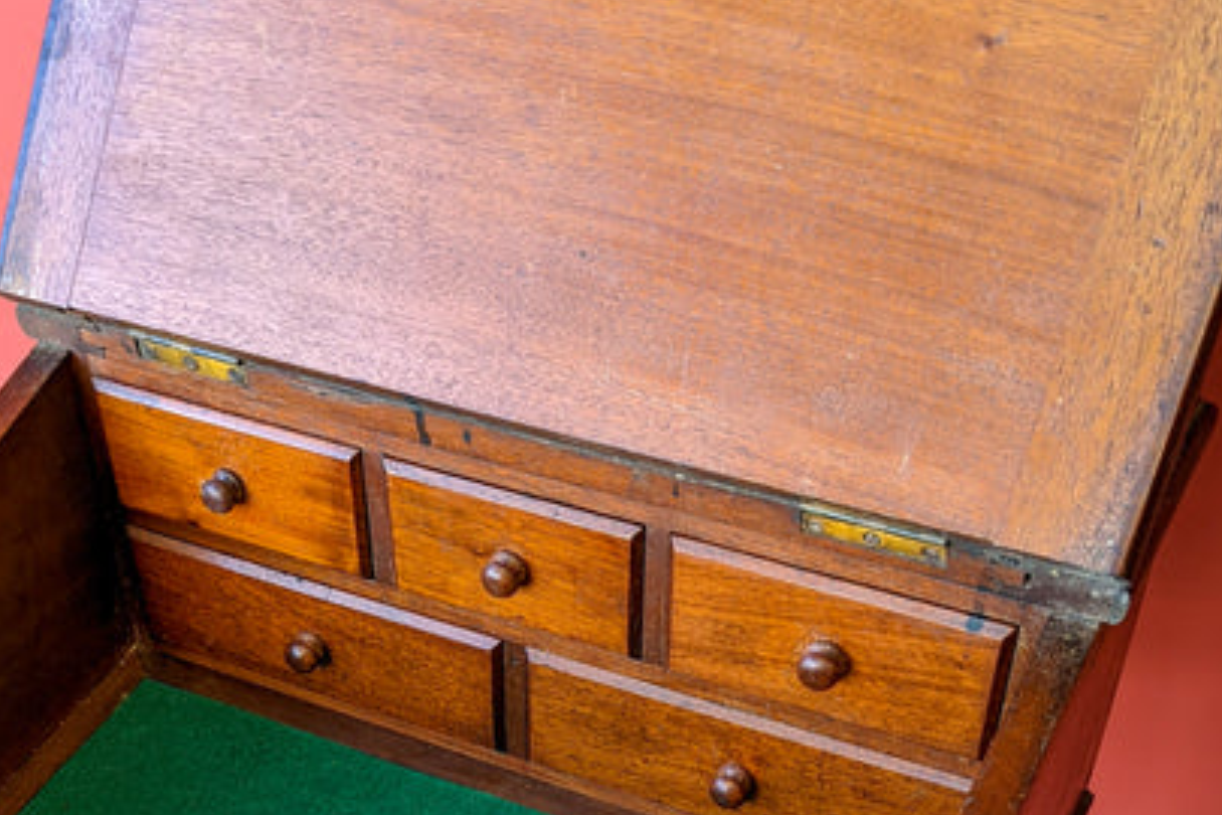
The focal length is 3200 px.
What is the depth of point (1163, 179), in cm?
157.5
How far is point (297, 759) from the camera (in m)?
1.939
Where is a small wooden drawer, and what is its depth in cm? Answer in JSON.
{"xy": [740, 771], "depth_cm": 182.1}
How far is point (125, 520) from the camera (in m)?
1.951
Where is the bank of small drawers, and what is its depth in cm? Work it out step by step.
Position in the image: (559, 635)
Edge pixels: (125, 499), (967, 762)
Size in the image = sqrt((967 - 125)^2 + (762 - 499)^2) = 882 px
Real size ≈ 50.6 cm
Depth = focal length * real size / size in the image = 3200 * 50.6 / 882 = 183.6 cm
